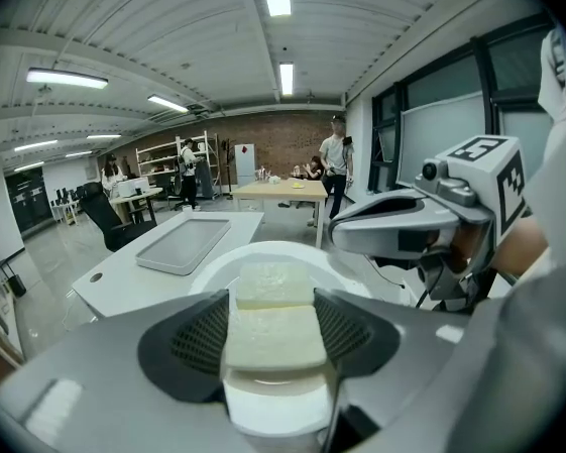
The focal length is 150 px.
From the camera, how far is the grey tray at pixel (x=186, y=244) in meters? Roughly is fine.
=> The picture puts the grey tray at pixel (x=186, y=244) at a depth of 0.5 m.
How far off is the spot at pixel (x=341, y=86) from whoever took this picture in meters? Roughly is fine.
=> Measured from the camera, the spot at pixel (x=341, y=86) is 2.5 m away.
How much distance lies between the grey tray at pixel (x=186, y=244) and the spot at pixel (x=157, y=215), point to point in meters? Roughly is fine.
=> The spot at pixel (x=157, y=215) lies at a distance from the grey tray at pixel (x=186, y=244) of about 3.5 m.
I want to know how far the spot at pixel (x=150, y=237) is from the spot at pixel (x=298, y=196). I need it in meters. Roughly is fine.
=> The estimated distance from the spot at pixel (x=298, y=196) to the spot at pixel (x=150, y=237) is 1.1 m.
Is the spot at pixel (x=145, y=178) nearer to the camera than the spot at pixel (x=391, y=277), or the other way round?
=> Between the spot at pixel (x=391, y=277) and the spot at pixel (x=145, y=178), the lens is nearest to the spot at pixel (x=391, y=277).
